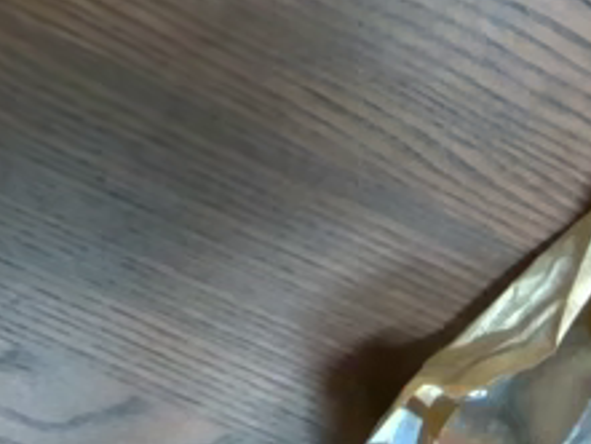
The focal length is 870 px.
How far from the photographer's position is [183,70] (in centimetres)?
22.9

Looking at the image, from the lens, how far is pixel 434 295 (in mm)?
257

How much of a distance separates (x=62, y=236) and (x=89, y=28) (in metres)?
0.06

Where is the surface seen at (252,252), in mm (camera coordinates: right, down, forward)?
(-12, 8, 250)

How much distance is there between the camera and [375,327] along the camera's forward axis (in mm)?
260

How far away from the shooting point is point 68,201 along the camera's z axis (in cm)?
24.2

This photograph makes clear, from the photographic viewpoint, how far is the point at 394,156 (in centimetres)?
24.0

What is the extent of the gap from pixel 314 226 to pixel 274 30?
5.7 cm

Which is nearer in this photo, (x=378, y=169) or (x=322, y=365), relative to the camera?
(x=378, y=169)

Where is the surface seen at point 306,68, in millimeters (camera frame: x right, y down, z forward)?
(3, -41, 230)

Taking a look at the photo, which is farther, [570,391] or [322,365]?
[322,365]

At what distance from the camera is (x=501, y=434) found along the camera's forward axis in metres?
0.24

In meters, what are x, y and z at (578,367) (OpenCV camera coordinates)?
(0.075, 0.038, 0.237)

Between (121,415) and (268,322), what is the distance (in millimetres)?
55

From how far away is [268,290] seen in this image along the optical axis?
25.4 cm

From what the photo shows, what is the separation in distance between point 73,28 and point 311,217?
83mm

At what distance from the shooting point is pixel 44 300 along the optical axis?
25.4 cm

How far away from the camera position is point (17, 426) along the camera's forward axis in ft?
0.88

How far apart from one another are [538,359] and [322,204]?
0.07 metres
